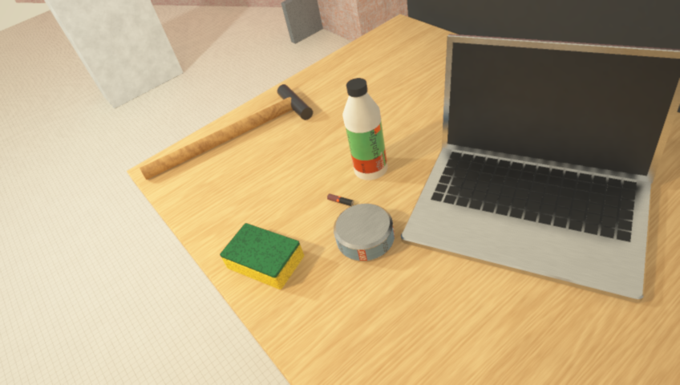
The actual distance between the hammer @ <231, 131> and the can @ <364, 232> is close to 385 mm.
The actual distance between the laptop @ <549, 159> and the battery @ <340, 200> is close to 321 mm.
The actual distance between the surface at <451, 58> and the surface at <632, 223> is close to 333 mm.
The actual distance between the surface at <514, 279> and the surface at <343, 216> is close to 245 mm.
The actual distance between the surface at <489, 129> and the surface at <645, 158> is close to 212 mm.
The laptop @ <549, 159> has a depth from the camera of 725 mm.
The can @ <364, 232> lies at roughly 672 mm from the camera.
